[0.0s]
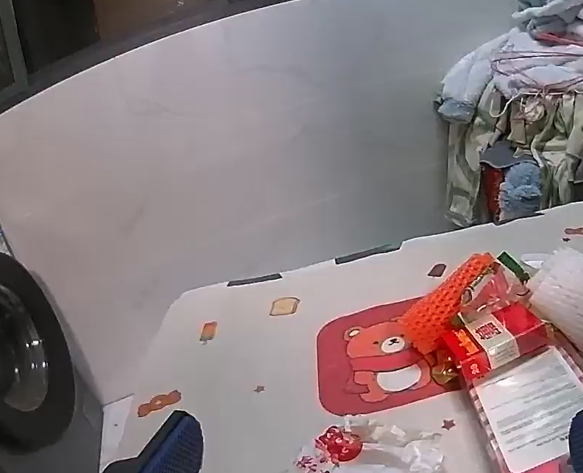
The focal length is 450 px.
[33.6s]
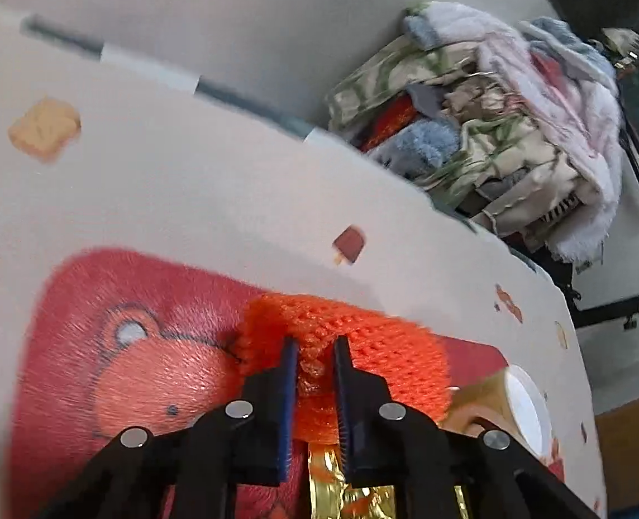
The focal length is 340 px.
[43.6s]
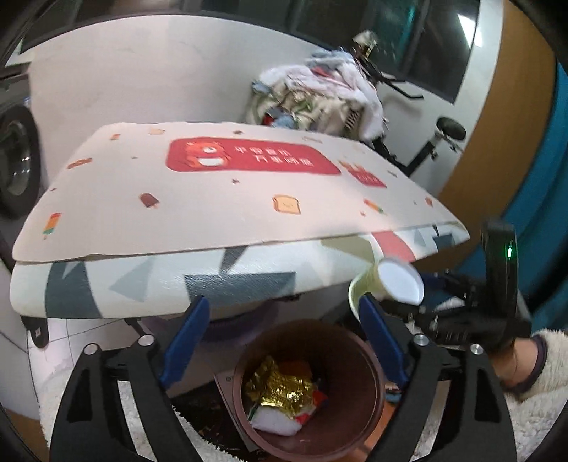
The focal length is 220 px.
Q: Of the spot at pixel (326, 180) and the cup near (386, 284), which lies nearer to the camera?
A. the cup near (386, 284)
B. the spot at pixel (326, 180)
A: A
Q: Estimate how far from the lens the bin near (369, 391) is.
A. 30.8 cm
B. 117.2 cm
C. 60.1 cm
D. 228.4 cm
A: A
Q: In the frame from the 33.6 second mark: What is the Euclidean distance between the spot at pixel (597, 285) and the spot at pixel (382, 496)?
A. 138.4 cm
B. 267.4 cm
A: A
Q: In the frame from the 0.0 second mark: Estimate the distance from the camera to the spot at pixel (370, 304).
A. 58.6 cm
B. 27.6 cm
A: A
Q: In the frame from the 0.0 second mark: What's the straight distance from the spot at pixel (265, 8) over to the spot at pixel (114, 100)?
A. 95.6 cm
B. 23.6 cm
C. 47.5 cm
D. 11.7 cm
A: C
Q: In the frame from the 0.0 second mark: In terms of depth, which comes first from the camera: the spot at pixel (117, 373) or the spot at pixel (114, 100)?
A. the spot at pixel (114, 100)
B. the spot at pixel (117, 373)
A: A
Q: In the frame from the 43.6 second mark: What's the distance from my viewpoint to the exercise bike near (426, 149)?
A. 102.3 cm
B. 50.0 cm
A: A
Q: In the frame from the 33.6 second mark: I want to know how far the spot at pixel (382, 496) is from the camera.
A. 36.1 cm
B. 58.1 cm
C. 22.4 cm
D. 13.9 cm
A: D
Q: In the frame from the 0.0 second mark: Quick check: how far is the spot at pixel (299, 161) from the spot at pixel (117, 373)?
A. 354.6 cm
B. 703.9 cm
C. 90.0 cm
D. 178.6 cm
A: C
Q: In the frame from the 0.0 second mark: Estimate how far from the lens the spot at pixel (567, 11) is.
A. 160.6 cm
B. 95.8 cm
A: B
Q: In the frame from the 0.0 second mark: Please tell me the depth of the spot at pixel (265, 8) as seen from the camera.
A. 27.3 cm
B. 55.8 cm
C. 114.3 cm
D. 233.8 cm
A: C
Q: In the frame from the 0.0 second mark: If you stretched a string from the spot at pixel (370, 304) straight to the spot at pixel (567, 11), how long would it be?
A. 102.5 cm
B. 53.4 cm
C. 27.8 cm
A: A
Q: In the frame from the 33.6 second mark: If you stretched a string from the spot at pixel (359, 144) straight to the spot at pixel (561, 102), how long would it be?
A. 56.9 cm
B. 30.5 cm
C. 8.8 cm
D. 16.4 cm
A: A
